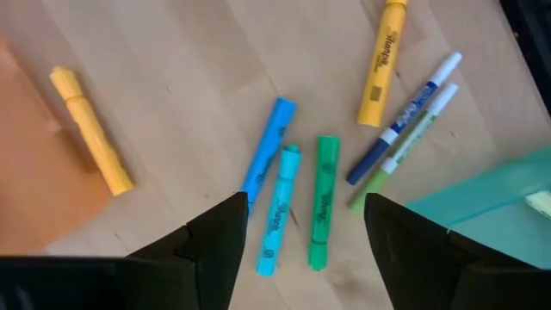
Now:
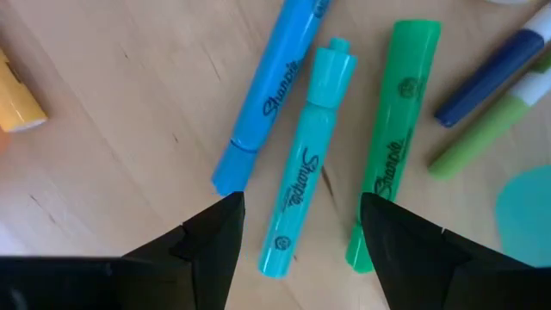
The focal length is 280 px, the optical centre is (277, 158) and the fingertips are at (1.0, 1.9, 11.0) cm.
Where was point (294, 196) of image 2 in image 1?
[273, 226]
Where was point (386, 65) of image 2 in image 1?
[317, 156]
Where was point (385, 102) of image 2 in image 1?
[318, 174]
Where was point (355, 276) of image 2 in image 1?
[313, 273]
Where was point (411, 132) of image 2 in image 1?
[331, 189]
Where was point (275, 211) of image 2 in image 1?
[263, 235]
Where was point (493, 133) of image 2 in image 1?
[375, 188]
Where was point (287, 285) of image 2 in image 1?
[273, 281]
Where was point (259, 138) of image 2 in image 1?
[254, 195]
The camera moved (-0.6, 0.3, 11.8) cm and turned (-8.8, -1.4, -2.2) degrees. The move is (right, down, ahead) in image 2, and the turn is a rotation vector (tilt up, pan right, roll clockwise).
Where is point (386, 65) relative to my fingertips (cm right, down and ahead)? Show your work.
Same point in image 1: (317, 156)
Lens distortion: small
Without the rotation = (317, 156) rotated by (8.8, 1.4, 2.2) degrees = (325, 114)
Shift in x = 325 - 386 = -61 px
Pixels from centre = 325 - 277 = 48 px
Depth = (focal length × move right - pixels from centre × move ahead) / shift = (280 × (-0.6) - 48 × 11.8) / (-61) = (-168 - 566.4) / (-61) = -734.4 / (-61) = 12.0 cm
Right of the camera = (x - centre x) × depth / focal length = (386 - 277) × 12.0 / 280 = 4.7 cm
Down from the camera = (y - centre y) × depth / focal length = (65 - 158) × 12.0 / 280 = -4.0 cm
From the fingertips = (right, down, depth) - fingertips = (4.7, -4.0, 12.0) - (1.0, 1.9, 11.0) = (3.7, -5.9, 1.0) cm
Between the fingers? no
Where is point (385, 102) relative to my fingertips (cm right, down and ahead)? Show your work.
Same point in image 1: (318, 174)
Lens distortion: small
Without the rotation = (318, 174) rotated by (8.8, 1.4, 2.2) degrees = (325, 133)
Shift in x = 325 - 385 = -60 px
Pixels from centre = 325 - 277 = 48 px
Depth = (focal length × move right - pixels from centre × move ahead) / shift = (280 × (-0.6) - 48 × 11.8) / (-60) = (-168 - 566.4) / (-60) = -734.4 / (-60) = 12.2 cm
Right of the camera = (x - centre x) × depth / focal length = (385 - 277) × 12.2 / 280 = 4.7 cm
Down from the camera = (y - centre y) × depth / focal length = (102 - 158) × 12.2 / 280 = -2.4 cm
From the fingertips = (right, down, depth) - fingertips = (4.7, -2.4, 12.2) - (1.0, 1.9, 11.0) = (3.7, -4.3, 1.2) cm
Between the fingers? no
